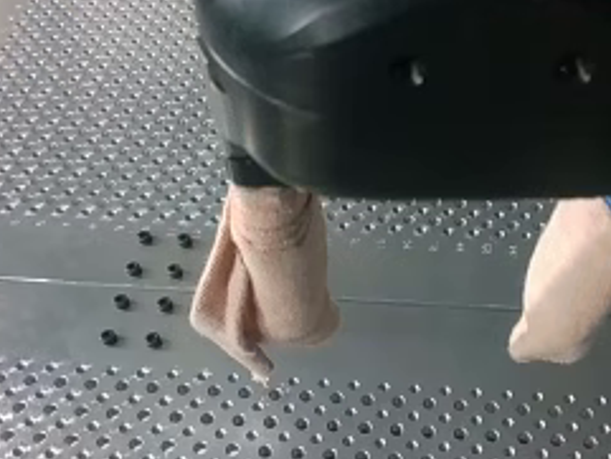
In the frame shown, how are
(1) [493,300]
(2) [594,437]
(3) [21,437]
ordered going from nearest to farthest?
(2) [594,437] < (3) [21,437] < (1) [493,300]

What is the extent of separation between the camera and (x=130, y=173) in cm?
65.6

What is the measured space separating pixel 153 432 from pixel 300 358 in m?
0.10

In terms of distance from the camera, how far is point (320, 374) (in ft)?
1.68

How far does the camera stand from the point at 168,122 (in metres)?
0.70

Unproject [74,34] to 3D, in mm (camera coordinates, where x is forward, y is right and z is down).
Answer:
(794, -223, -190)

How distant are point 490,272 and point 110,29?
0.46 m

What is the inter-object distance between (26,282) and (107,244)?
0.06 meters

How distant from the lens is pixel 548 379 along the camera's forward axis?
1.620ft

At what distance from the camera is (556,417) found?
47.5 cm

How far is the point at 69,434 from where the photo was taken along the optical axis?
49.7 cm

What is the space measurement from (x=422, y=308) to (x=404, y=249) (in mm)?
56

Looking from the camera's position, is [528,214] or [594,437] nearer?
[594,437]

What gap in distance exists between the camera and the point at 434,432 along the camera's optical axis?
1.560 ft

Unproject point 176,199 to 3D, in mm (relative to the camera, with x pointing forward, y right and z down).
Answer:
(633, -102, -24)

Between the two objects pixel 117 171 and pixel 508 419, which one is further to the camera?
pixel 117 171

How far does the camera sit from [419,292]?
0.55 m

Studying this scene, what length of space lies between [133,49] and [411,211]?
338 millimetres

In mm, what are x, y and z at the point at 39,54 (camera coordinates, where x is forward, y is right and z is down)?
(776, -251, -165)

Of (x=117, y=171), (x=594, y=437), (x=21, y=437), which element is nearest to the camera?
(x=594, y=437)

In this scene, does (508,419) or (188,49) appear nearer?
(508,419)

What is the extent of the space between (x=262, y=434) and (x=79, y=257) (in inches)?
8.25

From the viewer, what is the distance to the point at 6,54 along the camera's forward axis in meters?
0.78
